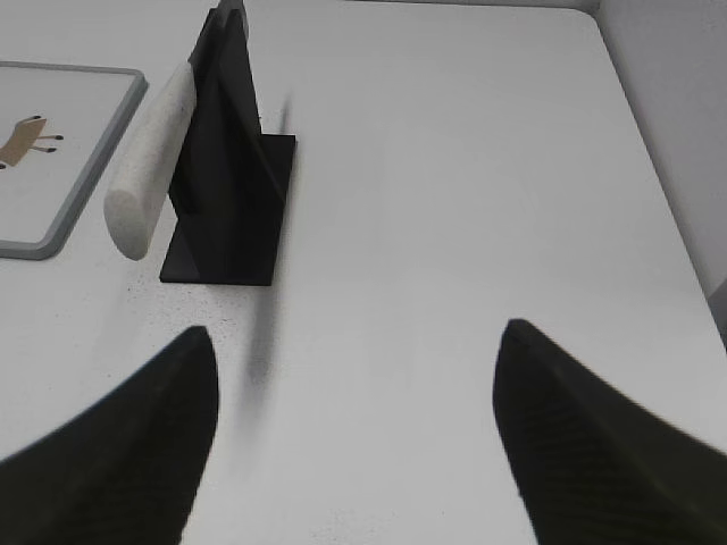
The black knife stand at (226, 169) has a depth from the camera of 14.6 inches.
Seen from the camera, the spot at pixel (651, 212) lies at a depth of 17.3 inches.
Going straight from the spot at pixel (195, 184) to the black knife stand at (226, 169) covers 2.0 inches.
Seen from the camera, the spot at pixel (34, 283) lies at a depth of 15.5 inches.
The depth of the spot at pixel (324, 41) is 22.9 inches.
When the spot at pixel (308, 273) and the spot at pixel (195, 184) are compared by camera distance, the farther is the spot at pixel (308, 273).
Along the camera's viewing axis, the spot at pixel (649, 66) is 20.0 inches out.
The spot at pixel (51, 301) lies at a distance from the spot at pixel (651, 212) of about 17.6 inches.
